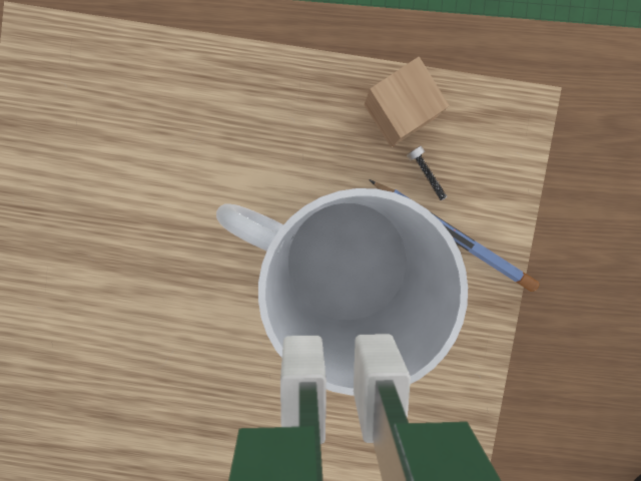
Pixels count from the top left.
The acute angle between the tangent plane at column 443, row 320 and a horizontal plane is 90°.
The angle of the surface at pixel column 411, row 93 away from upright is 90°.
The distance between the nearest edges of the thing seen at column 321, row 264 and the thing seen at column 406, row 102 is 4.1 centimeters.
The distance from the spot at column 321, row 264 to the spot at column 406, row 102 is 11.7 centimeters.
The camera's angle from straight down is 4°.
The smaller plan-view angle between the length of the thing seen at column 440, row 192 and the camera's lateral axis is 57°.
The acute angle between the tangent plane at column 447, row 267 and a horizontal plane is 90°.
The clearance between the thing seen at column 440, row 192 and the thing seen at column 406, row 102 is 1.0 centimeters.
